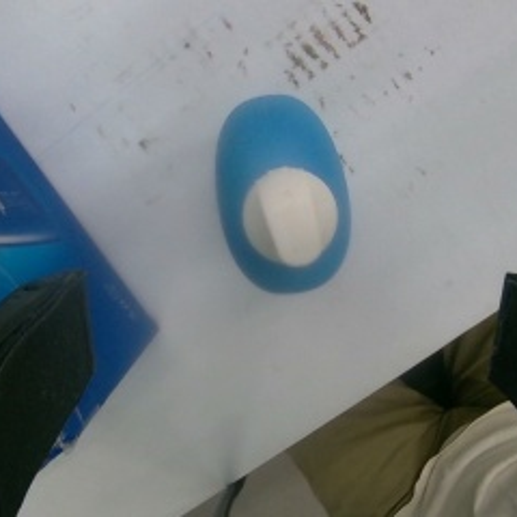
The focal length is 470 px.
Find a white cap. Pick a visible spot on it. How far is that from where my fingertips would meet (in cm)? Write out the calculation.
Where the fingertips would meet: at (283, 290), depth: about 11.4 cm
White cap: at (289, 203), depth: about 15.4 cm
Ahead = object depth - fingertip depth = 15.4 - 11.4 = 4.0 cm
Right of the fingertips: about 0.5 cm
Down from the fingertips: about -2.6 cm
Distance = sqrt(ahead^2 + right^2 + down^2) = sqrt(4.0^2 + 0.5^2 + (-2.6)^2) = 4.8 cm
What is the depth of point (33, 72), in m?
0.337
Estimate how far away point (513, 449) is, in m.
0.450
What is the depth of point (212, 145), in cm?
34.3
